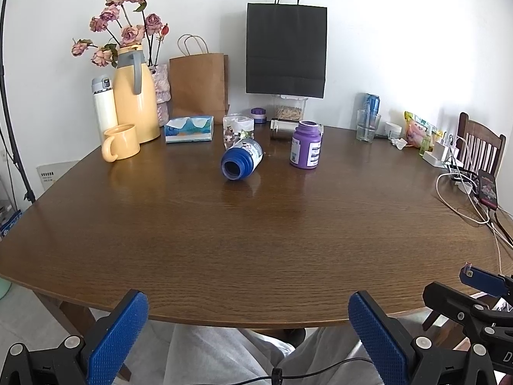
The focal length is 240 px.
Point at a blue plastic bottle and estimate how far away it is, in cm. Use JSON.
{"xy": [242, 158], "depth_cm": 41.4}
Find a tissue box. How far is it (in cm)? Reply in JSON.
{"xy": [189, 128], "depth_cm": 59.5}
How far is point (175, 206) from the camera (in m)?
0.383
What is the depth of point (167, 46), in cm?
65.7
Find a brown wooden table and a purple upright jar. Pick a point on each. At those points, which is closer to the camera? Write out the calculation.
Brown wooden table: pixel (249, 239), depth ≈ 32.4 cm
Purple upright jar: pixel (306, 145), depth ≈ 46.7 cm
Depths: 32.4 < 46.7
Closer to the camera: brown wooden table
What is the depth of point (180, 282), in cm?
26.3
